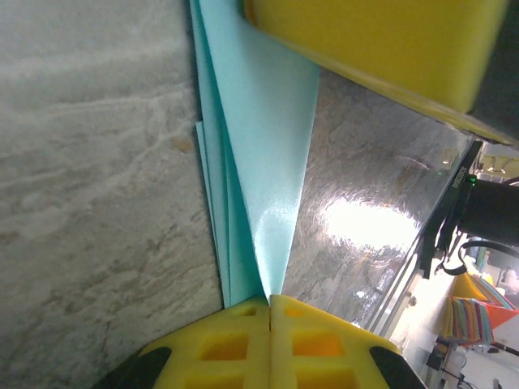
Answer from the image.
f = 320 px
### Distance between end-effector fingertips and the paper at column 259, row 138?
52 mm.

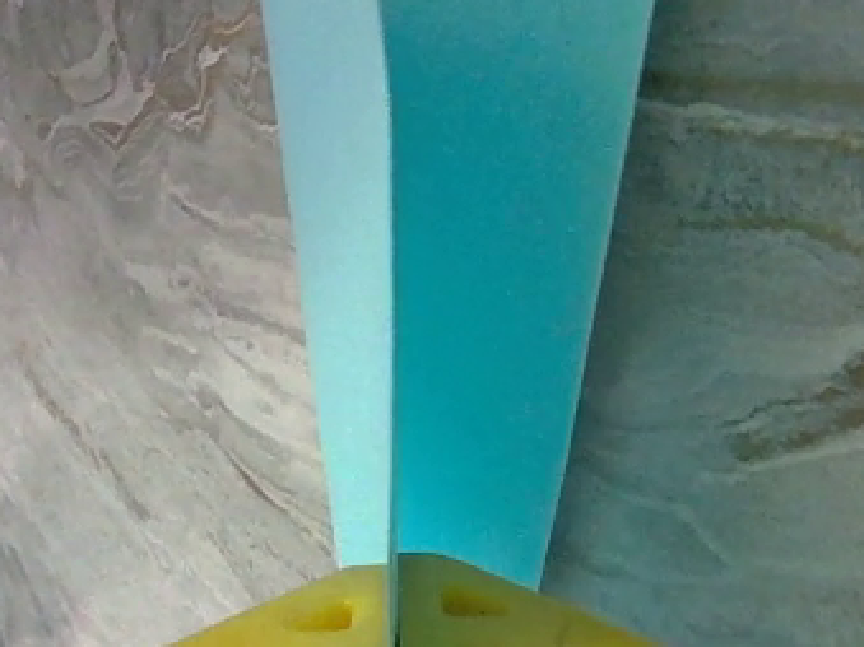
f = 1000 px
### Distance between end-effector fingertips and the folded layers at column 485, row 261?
40 mm.

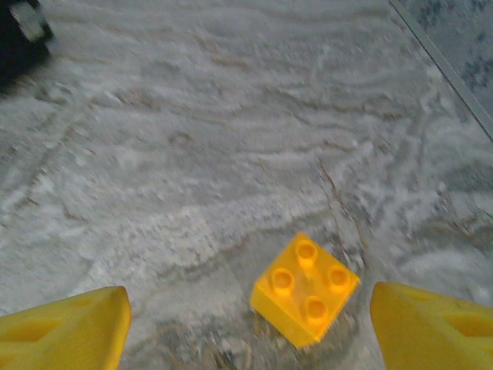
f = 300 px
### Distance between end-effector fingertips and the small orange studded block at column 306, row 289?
35 mm.

